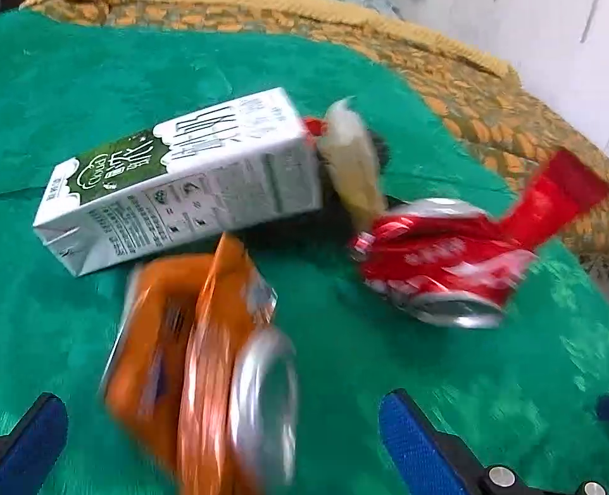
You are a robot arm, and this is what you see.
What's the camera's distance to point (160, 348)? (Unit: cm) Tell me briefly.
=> Point (160, 348) lies at roughly 10.2 cm from the camera.
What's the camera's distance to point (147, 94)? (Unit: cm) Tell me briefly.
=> Point (147, 94) lies at roughly 33.0 cm from the camera.
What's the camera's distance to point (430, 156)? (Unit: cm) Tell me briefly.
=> Point (430, 156) lies at roughly 40.4 cm from the camera.
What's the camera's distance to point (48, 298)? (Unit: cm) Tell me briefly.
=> Point (48, 298) lies at roughly 14.7 cm from the camera.
